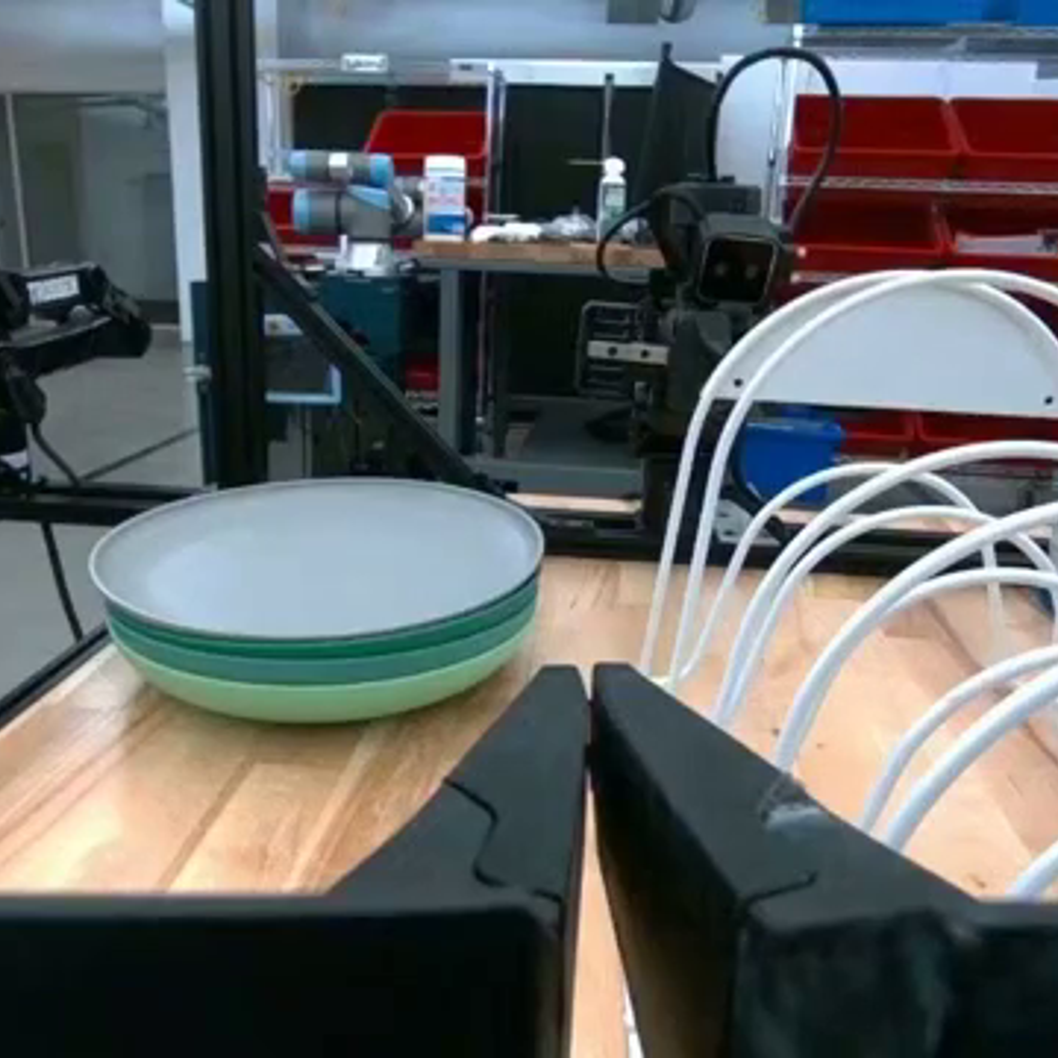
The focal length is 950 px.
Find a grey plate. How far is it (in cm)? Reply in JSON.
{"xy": [315, 553], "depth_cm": 64.0}
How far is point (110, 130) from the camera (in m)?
4.826
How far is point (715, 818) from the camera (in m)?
0.067
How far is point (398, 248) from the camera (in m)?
2.525
